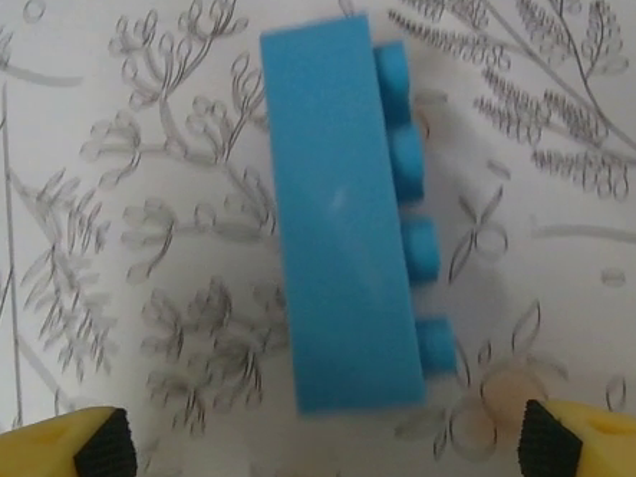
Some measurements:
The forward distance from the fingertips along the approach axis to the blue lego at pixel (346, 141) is 0.016 metres.
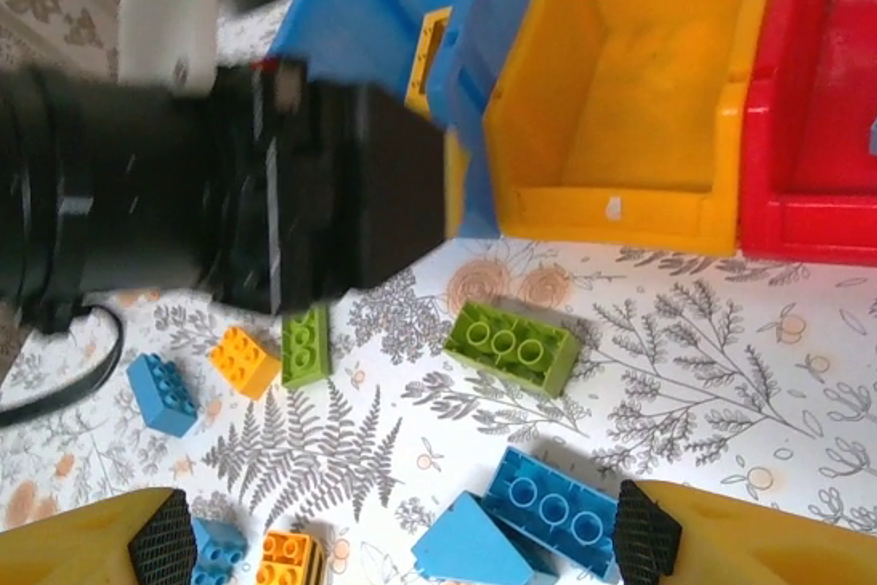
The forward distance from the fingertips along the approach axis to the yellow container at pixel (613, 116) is 0.308 metres.
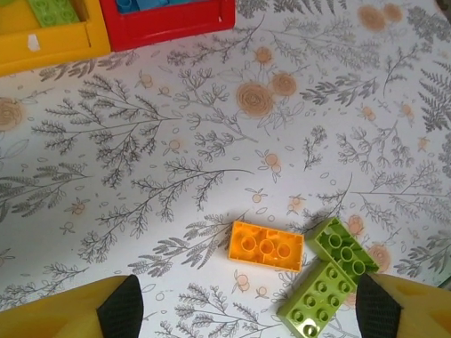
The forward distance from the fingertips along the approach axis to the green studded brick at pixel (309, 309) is 0.136 metres.
